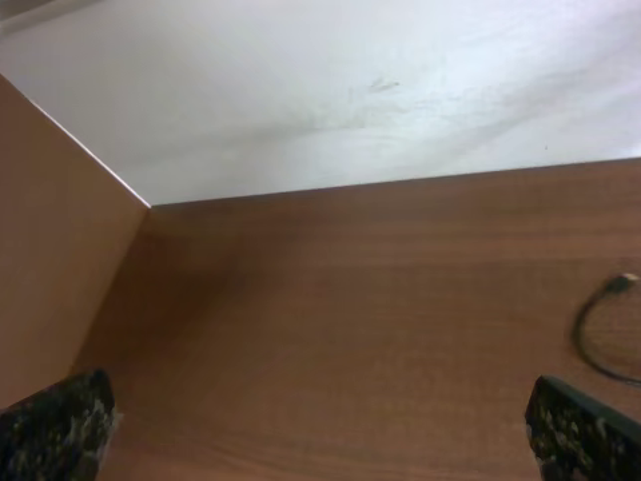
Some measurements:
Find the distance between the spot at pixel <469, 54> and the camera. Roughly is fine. Around 48 cm.
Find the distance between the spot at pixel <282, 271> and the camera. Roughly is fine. Around 65 cm.
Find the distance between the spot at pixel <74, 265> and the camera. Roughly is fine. Around 72 cm.
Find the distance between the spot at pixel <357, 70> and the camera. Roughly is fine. Around 52 cm.
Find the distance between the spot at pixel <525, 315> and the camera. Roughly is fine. Around 48 cm.
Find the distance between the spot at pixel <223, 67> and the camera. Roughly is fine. Around 56 cm.
